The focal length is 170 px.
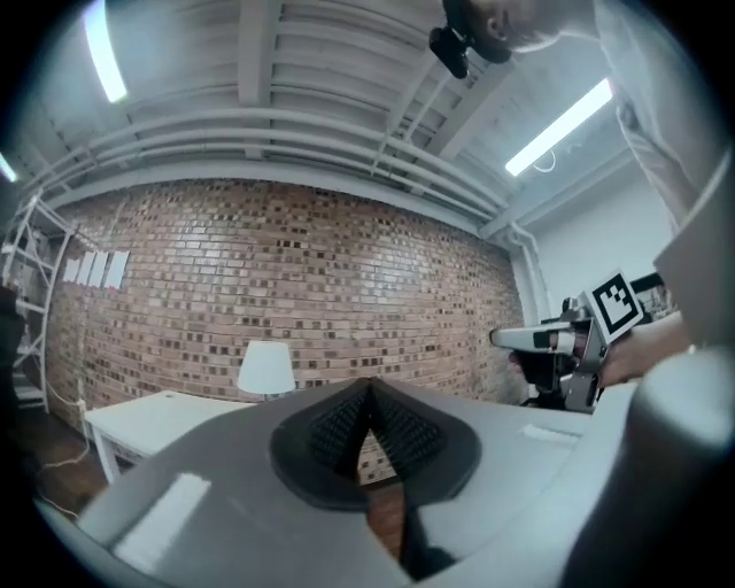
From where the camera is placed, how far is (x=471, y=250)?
192.0 cm

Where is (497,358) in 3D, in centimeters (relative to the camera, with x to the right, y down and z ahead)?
(148.6, 73.9, 163.4)

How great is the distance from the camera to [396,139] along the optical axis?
109.3 cm

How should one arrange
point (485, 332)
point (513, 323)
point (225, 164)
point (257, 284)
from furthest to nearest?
point (513, 323)
point (485, 332)
point (225, 164)
point (257, 284)

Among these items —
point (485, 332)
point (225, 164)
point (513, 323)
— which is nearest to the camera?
point (225, 164)

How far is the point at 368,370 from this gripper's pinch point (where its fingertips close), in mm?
1088

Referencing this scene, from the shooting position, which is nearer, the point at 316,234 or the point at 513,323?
the point at 316,234

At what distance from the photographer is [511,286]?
2161 mm

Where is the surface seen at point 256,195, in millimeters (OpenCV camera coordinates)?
(-871, -777, 1123)

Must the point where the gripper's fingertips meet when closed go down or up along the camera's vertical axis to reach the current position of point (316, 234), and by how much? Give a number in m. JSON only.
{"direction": "up", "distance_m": 0.494}

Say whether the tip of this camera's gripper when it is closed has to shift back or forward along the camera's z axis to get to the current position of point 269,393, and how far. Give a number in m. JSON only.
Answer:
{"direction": "forward", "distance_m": 0.365}

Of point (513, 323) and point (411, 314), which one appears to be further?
point (513, 323)

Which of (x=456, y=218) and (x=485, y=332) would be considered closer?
(x=485, y=332)

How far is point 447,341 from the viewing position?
1.403 m

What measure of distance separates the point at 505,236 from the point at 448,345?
1.988 metres

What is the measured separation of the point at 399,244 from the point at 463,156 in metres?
1.429

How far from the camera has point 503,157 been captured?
1442 mm

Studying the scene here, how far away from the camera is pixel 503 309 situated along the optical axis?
1.904 m

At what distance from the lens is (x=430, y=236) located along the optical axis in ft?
5.503

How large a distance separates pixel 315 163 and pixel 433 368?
216.7cm

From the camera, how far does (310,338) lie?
1.022m

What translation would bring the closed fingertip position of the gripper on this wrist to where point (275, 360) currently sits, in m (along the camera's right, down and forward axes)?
(-0.331, 0.178, 0.436)

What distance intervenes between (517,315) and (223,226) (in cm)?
345.4

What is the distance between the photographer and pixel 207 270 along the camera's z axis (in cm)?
87.7

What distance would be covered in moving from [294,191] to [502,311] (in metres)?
2.641

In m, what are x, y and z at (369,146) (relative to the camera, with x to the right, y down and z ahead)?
(0.019, -1.434, 1.380)

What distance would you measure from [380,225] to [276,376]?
1368mm
